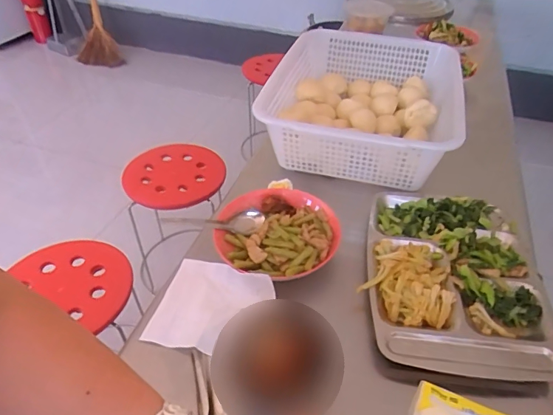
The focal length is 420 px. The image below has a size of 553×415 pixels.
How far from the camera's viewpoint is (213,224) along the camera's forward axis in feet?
2.163

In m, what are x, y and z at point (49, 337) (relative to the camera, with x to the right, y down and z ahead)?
(-0.150, 0.086, 0.285)

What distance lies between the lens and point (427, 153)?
68.8 centimetres

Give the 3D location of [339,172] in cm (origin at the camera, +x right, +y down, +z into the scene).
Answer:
(12.0, -6.7, 79.7)

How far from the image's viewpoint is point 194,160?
1337mm

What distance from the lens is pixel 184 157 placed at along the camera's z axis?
4.406ft

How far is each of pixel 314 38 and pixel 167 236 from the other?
0.958m

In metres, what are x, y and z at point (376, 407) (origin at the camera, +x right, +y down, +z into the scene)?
(0.129, 0.259, 0.539)

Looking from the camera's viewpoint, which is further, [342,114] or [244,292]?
[342,114]

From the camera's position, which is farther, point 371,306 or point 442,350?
point 371,306

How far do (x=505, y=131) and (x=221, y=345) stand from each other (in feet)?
2.717

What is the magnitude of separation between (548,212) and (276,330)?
193.6 cm

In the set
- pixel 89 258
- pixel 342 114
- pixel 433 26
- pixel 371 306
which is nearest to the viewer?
pixel 371 306

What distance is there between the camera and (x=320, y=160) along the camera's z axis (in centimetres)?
77.9

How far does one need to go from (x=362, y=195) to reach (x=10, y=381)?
643 millimetres

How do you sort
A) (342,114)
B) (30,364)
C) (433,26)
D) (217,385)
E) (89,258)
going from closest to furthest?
(30,364) → (217,385) → (342,114) → (89,258) → (433,26)

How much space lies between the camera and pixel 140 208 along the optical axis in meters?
1.653

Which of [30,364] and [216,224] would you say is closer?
[30,364]

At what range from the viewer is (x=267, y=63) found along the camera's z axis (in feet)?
6.222

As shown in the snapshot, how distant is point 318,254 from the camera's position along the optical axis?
24.64 inches

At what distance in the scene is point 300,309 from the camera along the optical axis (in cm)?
49.2

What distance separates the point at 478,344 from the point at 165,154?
3.549 feet

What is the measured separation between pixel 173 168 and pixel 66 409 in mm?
1086
